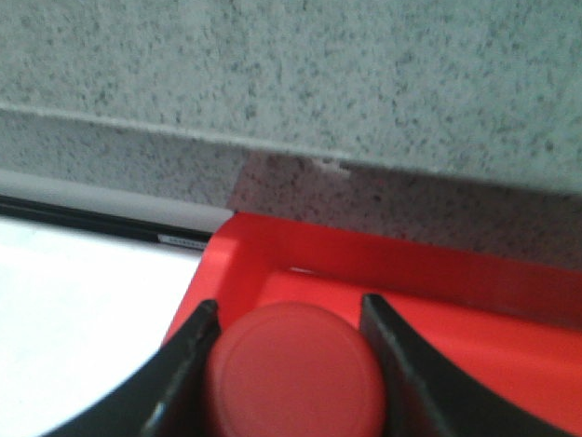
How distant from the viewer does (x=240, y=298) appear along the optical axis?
8.16 inches

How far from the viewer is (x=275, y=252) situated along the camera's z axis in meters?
0.214

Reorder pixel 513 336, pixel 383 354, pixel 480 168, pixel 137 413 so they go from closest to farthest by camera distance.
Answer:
pixel 137 413 < pixel 383 354 < pixel 480 168 < pixel 513 336

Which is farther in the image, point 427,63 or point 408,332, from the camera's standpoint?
point 427,63

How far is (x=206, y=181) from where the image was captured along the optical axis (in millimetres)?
175

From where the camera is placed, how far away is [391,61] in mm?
181

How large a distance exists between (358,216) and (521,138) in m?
0.059

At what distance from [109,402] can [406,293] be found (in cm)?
16.1

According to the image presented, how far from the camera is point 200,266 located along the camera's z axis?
7.90 inches

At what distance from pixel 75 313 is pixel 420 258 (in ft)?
0.537

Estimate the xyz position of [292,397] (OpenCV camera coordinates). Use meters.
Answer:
(0.000, 0.033, 0.085)

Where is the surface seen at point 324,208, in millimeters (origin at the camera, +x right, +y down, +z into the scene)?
(12, -4, 169)

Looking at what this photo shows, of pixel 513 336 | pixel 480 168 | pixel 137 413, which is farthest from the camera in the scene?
pixel 513 336

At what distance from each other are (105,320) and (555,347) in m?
0.201

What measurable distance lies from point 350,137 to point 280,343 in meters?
0.085

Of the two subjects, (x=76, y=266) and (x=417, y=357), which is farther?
(x=76, y=266)

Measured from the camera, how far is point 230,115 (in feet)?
0.539

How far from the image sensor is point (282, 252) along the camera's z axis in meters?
0.214

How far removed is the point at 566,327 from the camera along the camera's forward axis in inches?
7.81

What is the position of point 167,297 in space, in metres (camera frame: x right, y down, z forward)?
(-0.061, 0.039, 0.227)

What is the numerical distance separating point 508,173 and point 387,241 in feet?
0.193

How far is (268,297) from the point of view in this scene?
22.0cm

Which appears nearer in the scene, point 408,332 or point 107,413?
point 107,413
